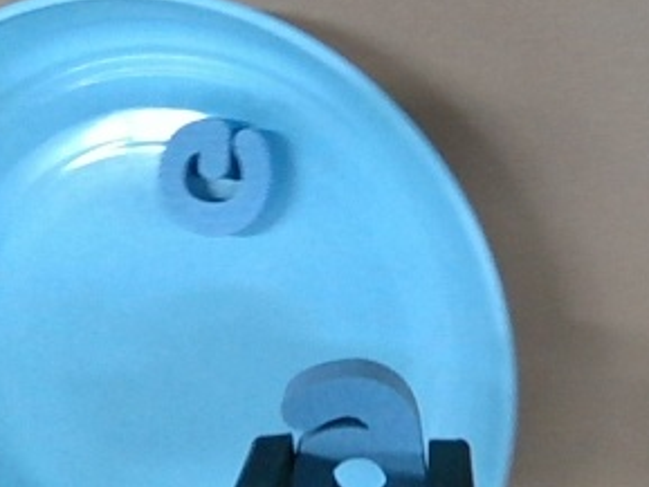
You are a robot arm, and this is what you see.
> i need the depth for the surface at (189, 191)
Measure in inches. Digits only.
9.5
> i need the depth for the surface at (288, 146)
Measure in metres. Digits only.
0.236
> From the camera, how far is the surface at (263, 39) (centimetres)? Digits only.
21.5
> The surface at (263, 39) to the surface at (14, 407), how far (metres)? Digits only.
0.138
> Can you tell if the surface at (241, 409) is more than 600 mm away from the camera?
no
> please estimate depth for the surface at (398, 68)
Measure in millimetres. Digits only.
227
